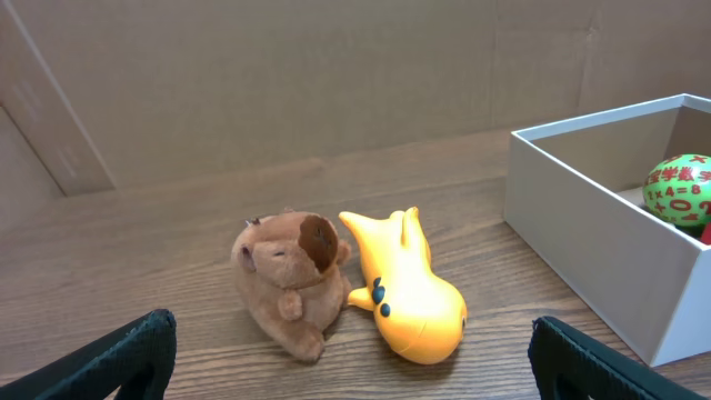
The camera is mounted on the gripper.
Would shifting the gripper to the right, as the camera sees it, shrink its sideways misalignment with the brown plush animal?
no
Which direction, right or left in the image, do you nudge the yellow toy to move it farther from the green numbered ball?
left
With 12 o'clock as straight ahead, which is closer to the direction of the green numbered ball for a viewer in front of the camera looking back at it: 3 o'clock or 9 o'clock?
9 o'clock
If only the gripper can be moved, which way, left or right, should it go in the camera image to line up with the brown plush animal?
left
